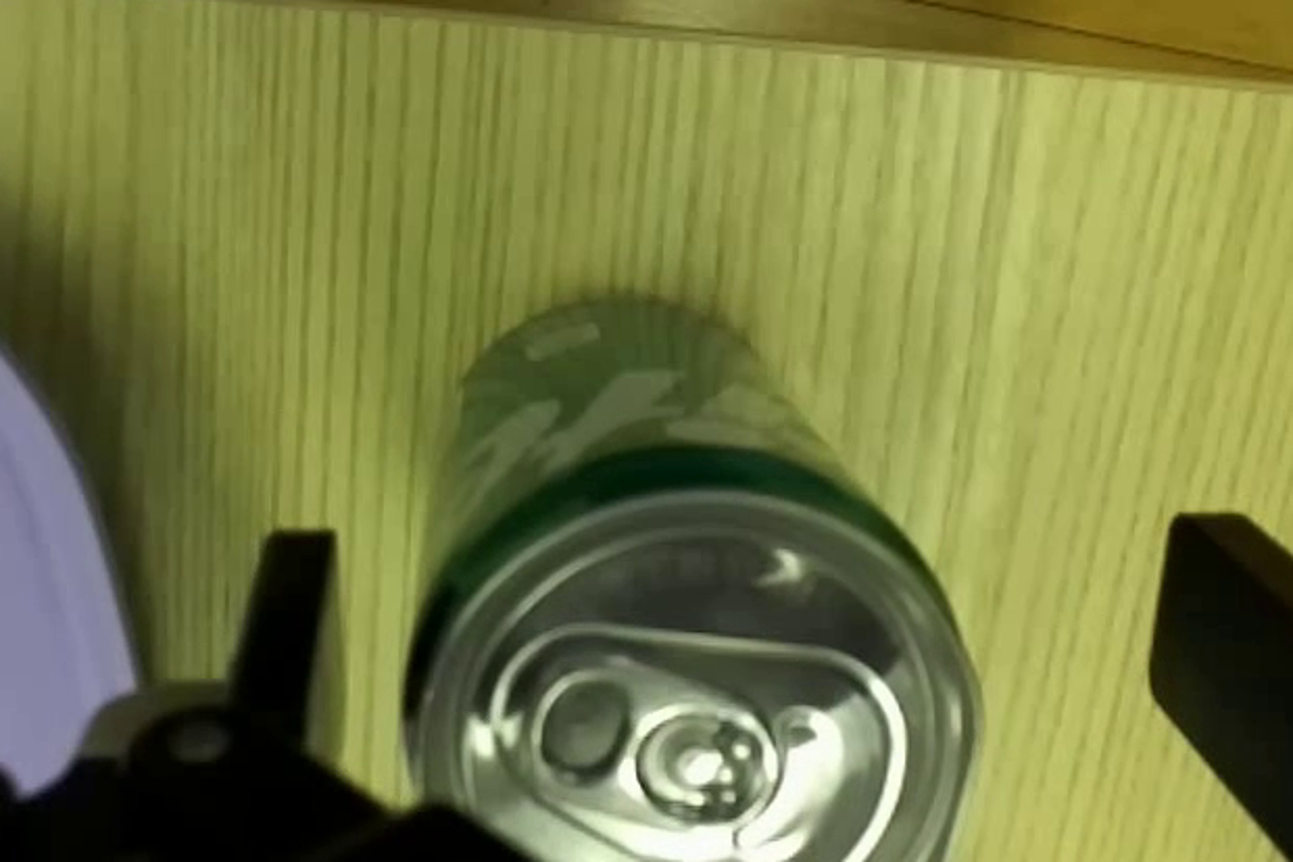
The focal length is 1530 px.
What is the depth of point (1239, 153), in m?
0.229
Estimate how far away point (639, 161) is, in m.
0.230
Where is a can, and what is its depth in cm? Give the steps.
Location: (687, 681)
Endpoints: (429, 583), (968, 661)
Span in pixels = √((968 − 429)² + (661 − 583)²) = 545 px
True span ≈ 5.3 cm
Depth = focal length × true span ÷ span in pixels = 1530 × 5.3 ÷ 545 = 14.9 cm
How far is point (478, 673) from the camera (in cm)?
14.7
